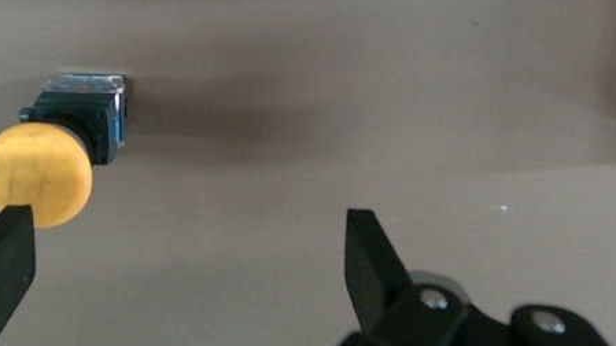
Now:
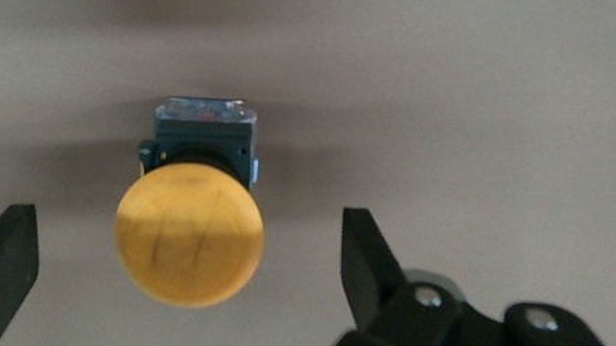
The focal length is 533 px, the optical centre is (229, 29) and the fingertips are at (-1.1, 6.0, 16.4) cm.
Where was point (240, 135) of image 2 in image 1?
[103, 102]
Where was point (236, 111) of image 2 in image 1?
[109, 84]
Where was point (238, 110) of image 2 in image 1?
[111, 83]
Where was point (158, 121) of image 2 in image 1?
[41, 93]
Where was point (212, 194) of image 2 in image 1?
[48, 144]
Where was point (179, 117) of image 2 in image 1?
[60, 89]
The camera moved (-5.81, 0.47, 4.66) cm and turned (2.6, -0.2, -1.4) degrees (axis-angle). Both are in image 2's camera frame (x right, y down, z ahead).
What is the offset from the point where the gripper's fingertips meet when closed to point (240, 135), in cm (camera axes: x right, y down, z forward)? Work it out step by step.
Same point in image 1: (103, 102)
Lens distortion: small
Corrected for the turn = (103, 102) rotated by (-2.6, 0.2, 1.4) degrees = (102, 124)
Parallax in x = 102 - 240 = -138 px
Pixels from centre = 102 - 229 = -127 px
Depth = (focal length · move right - pixels from centre · move ahead) / parallax = (533 · (-5.81) - (-127) · 4.66) / (-138) = (-3096.73 - (-591.82)) / (-138) = -2504.91 / (-138) = 18.2 cm
Right of the camera = (x - centre x) · depth / focal length = (240 - 229) · 18.2 / 533 = 0.4 cm
Down from the camera = (y - centre y) · depth / focal length = (135 - 29) · 18.2 / 533 = 3.6 cm
Offset = (right, down, depth) - fingertips = (0.4, 3.6, 18.2) - (-1.1, 6.0, 16.4) = (1.5, -2.4, 1.8) cm
Between the fingers? no
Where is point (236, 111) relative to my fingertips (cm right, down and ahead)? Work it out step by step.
Same point in image 1: (109, 84)
Lens distortion: small
Corrected for the turn = (109, 84) rotated by (-2.6, 0.2, 1.4) degrees = (109, 106)
Parallax in x = 109 - 236 = -127 px
Pixels from centre = 109 - 229 = -120 px
Depth = (focal length · move right - pixels from centre · move ahead) / parallax = (533 · (-5.81) - (-120) · 4.66) / (-127) = (-3096.73 - (-559.2)) / (-127) = -2537.53 / (-127) = 20.0 cm
Right of the camera = (x - centre x) · depth / focal length = (236 - 229) · 20.0 / 533 = 0.3 cm
Down from the camera = (y - centre y) · depth / focal length = (111 - 29) · 20.0 / 533 = 3.1 cm
Offset = (right, down, depth) - fingertips = (0.3, 3.1, 20.0) - (-1.1, 6.0, 16.4) = (1.4, -2.9, 3.6) cm
Between the fingers? no
